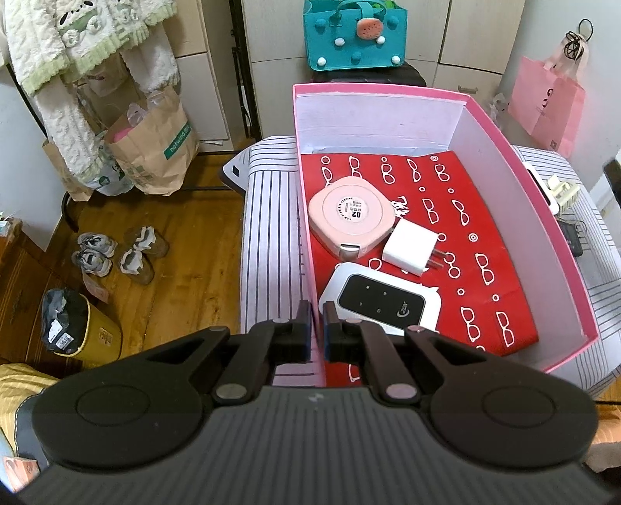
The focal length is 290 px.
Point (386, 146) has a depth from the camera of 331 mm.
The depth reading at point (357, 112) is 290 mm.
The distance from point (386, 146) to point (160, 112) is 859 mm.
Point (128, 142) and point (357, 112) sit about 818 mm from each other.
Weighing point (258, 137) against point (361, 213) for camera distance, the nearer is point (361, 213).
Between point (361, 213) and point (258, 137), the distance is 1062 mm.
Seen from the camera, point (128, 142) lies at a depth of 759 mm.
